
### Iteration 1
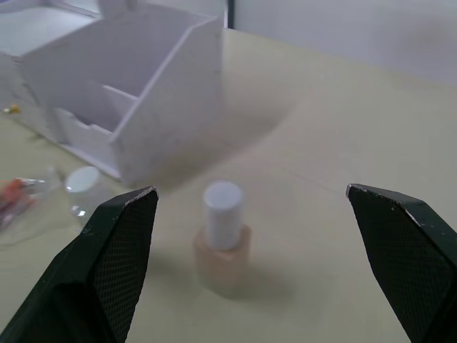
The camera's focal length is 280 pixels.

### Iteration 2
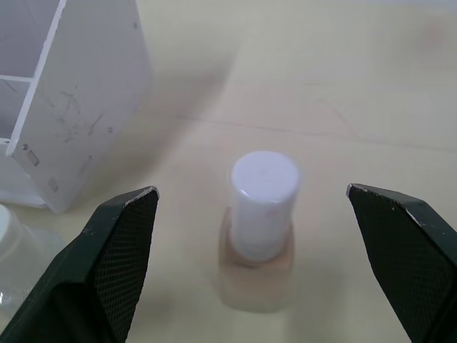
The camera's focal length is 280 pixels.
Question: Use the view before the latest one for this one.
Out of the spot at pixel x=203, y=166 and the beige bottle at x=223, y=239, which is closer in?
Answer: The closer one is the beige bottle at x=223, y=239.

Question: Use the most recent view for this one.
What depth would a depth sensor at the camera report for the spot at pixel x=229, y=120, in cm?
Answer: About 28.1 cm.

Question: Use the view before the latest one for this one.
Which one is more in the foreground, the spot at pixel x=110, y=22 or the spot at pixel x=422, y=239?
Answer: Closer: the spot at pixel x=422, y=239

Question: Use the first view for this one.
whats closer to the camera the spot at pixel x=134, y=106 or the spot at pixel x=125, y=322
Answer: The spot at pixel x=125, y=322 is closer.

